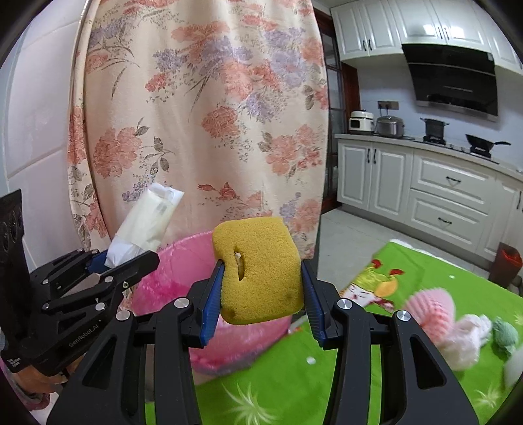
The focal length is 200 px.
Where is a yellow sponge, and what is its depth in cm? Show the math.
Location: (269, 291)
Opposite edges: (224, 273), (300, 265)
Apparent span = sqrt((300 - 224)^2 + (273 - 265)^2) = 76 px
Actual span: about 4.3 cm
Distance = focal length * actual span / apparent span = 200 * 4.3 / 76 = 11.3 cm
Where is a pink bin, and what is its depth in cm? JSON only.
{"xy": [188, 262], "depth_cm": 36.0}
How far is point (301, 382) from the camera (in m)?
0.172
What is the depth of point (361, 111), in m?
1.591
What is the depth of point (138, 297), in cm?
20.9
